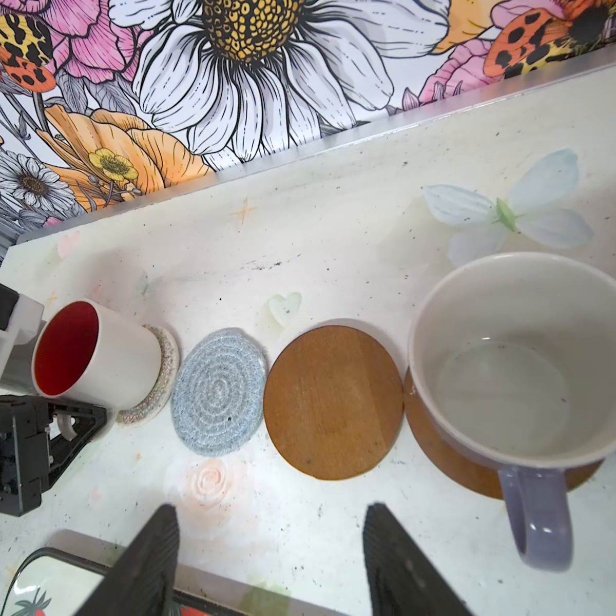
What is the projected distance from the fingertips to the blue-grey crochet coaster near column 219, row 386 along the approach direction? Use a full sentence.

The remaining forward travel before the fingers are even with the blue-grey crochet coaster near column 219, row 386 is 199 millimetres.

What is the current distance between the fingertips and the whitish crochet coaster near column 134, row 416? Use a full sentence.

The distance from the fingertips to the whitish crochet coaster near column 134, row 416 is 293 millimetres.

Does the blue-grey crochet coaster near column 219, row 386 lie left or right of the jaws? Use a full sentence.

Horizontally, the blue-grey crochet coaster near column 219, row 386 is offset from the gripper to the left.

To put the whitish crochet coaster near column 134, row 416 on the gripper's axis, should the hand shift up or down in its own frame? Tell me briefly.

Shift down.

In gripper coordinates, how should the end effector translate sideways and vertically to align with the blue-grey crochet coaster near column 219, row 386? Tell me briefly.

Go 43 millimetres to the left and 101 millimetres down.

